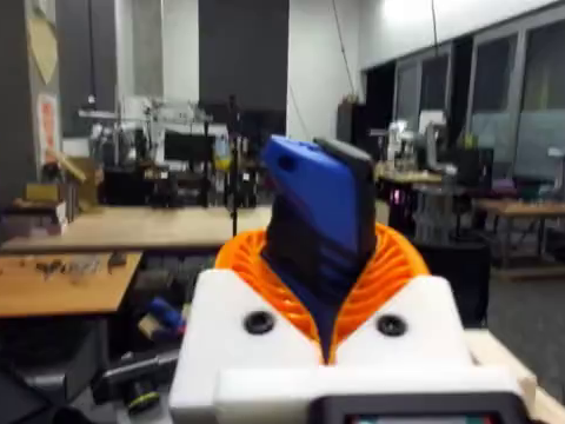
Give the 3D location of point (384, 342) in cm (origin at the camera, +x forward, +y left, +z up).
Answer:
(11.9, -2.8, -3.6)

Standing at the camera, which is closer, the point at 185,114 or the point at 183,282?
the point at 183,282

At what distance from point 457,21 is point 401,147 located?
1.810m

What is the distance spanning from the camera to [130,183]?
11.487 feet

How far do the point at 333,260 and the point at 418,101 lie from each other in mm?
6244

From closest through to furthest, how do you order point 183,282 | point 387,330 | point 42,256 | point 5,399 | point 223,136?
point 387,330, point 5,399, point 42,256, point 183,282, point 223,136

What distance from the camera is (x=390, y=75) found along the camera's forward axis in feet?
21.000

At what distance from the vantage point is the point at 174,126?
18.689 feet

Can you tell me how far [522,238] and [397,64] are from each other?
11.177ft

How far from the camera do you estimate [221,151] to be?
5.222 meters

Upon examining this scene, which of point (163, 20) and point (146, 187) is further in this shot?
point (163, 20)

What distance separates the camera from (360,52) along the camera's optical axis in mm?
6898

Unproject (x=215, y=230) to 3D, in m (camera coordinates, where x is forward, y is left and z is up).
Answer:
(2.713, 0.408, -0.113)

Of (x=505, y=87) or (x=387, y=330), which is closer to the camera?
(x=387, y=330)

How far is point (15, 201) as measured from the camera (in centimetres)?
252.7

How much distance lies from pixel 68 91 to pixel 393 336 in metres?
5.359

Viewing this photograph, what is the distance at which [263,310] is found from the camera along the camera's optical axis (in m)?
0.133

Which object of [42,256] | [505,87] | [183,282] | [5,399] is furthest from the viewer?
[505,87]

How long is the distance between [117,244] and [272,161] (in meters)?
2.325

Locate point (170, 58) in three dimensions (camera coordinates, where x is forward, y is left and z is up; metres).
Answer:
(6.056, 1.545, 2.129)

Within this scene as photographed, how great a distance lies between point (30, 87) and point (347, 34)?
491.5 cm

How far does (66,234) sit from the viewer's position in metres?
2.468

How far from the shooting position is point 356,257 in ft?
0.537
